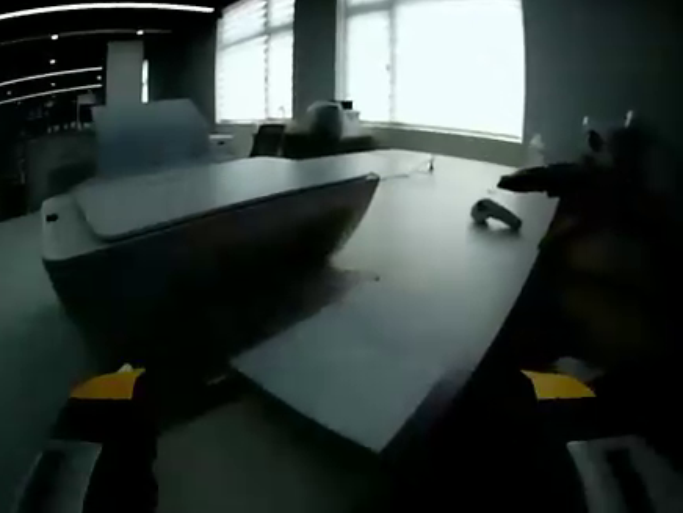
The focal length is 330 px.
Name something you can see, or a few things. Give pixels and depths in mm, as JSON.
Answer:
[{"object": "printer", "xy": [195, 237], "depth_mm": 255}, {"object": "paper", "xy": [359, 347], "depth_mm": 280}]

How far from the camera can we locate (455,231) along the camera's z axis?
667mm

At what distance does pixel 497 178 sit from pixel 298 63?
269.2 centimetres

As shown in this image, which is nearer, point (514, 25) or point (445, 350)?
point (445, 350)

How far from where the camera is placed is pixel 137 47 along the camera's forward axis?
159.52 inches

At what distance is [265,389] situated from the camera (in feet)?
0.76

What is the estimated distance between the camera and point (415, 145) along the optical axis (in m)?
2.55

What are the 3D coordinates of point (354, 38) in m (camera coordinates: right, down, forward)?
(0.155, -2.025, 2.622)

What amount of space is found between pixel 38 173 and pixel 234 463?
1.26 meters

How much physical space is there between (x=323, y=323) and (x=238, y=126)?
14.661ft

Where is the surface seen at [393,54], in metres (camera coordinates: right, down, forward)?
(0.476, -1.706, 2.428)

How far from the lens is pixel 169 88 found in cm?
506.2

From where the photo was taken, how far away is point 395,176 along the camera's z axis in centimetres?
123.3

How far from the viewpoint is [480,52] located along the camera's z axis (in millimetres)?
1955

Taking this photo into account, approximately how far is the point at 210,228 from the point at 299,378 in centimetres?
14.3

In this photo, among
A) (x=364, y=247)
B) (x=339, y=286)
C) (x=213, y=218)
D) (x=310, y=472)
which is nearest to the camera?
(x=310, y=472)

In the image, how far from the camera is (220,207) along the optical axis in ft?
0.89

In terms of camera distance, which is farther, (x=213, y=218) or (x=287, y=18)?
(x=287, y=18)
